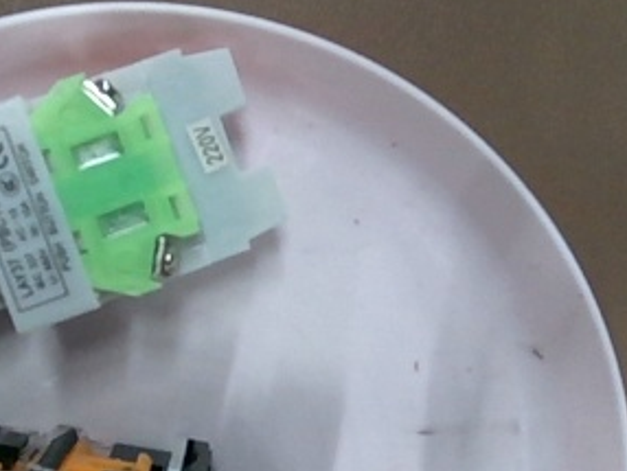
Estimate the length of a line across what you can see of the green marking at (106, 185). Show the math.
Physical size: about 1.9 cm
Endpoints: (63, 202), (175, 160)
Apparent size = sqrt((175 - 63)^2 + (202 - 160)^2) = 120 px
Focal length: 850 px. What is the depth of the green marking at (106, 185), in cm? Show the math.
Distance from the camera = focal length * physical size / apparent size = 850 * 1.9 / 120 = 13.5 cm
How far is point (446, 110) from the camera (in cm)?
15.4
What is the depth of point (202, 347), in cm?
16.8
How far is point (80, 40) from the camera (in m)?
0.148
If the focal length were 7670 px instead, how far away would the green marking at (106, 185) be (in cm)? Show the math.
Distance from the camera = focal length * physical size / apparent size = 7670 * 1.9 / 120 = 121.4 cm
